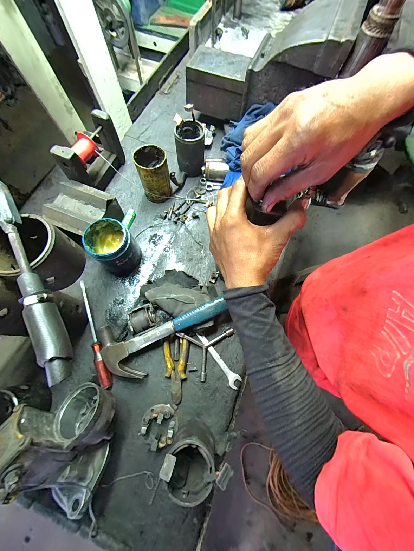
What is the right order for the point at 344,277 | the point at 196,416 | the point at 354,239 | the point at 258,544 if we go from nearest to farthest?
1. the point at 344,277
2. the point at 196,416
3. the point at 258,544
4. the point at 354,239

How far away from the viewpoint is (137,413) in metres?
0.410

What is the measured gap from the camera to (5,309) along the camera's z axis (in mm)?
265

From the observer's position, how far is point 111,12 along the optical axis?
0.665m

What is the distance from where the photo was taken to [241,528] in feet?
3.232

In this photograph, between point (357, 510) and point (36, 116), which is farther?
point (36, 116)

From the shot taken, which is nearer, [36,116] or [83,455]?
[83,455]

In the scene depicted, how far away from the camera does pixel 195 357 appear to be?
0.445m

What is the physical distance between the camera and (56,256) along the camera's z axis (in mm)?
272

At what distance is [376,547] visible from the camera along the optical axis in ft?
0.491

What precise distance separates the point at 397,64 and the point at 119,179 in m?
0.585

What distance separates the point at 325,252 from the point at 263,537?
1.689 meters

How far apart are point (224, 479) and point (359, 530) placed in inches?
6.35

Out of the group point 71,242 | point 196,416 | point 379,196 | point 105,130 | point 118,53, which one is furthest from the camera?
point 379,196

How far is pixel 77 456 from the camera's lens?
0.310m

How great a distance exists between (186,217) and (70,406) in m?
0.469

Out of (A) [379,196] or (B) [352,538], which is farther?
(A) [379,196]

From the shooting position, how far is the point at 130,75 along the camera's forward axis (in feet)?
2.824

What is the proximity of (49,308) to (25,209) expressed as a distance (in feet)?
2.432

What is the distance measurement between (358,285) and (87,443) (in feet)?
1.582

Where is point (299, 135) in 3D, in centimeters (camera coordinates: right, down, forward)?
(7.3, -11.2, 15.9)

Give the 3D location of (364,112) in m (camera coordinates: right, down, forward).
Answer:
(0.128, -0.132, 0.162)

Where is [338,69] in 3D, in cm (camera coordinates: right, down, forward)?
(25.0, -39.1, 37.7)
